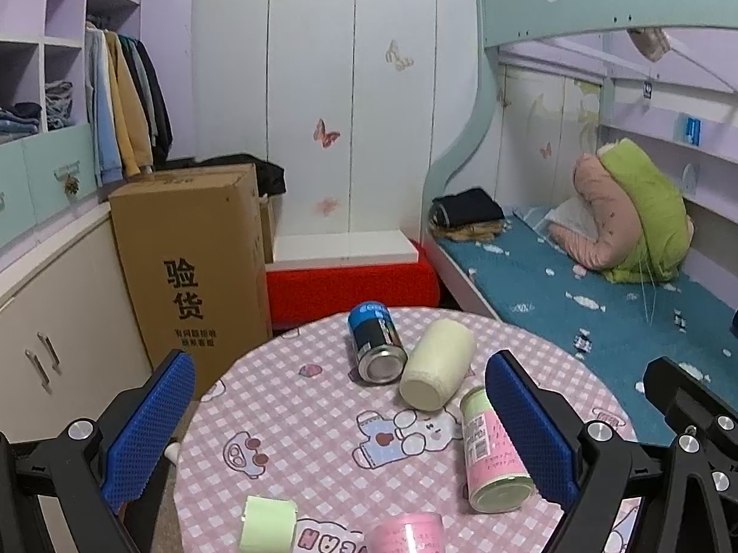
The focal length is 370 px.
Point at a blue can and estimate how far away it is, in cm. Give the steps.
Position in the image: (375, 341)
Edges: (353, 346), (400, 340)
Span in pixels = √((400 − 353)² + (346 − 340)²) = 47 px
Physical span ≈ 6.1 cm
Distance from the camera = focal length × physical span / span in pixels = 370 × 6.1 / 47 = 48.0 cm
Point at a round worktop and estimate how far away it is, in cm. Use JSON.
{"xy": [280, 440], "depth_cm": 37.5}
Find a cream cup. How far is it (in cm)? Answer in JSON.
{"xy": [438, 365], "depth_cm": 39.9}
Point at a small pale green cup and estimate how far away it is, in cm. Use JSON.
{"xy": [268, 518], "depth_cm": 23.3}
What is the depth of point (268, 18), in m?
1.404
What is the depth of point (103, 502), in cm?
4.6
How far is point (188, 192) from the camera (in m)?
0.965
